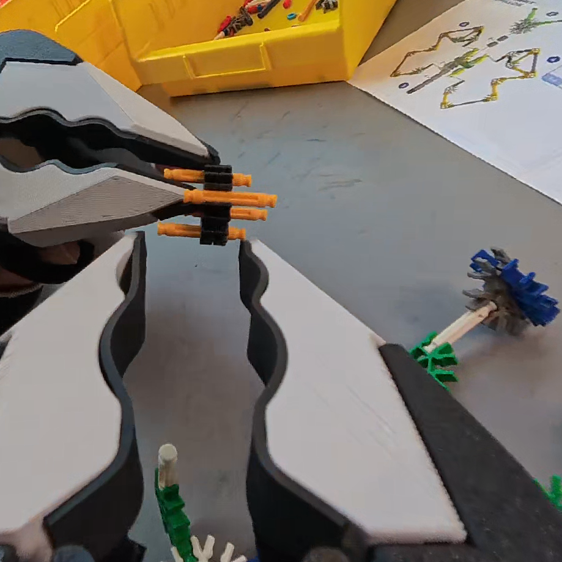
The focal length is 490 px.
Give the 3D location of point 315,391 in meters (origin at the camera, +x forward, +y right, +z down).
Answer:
(0.086, 0.005, 0.019)

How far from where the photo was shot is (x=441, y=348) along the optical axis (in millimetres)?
216

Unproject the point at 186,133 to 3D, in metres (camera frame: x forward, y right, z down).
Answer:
(0.146, -0.030, -0.044)

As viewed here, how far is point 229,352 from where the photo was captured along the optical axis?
0.26 metres

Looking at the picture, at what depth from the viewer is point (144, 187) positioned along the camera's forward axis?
0.14m

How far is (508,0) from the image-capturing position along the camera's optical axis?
418 millimetres

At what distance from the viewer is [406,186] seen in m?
0.31

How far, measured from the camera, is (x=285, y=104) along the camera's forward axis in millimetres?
415

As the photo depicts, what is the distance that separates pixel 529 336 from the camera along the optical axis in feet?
0.74

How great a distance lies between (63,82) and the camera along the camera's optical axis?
6.36 inches

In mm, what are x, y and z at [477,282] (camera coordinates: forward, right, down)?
(252, 88, 1)

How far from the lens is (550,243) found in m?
0.26
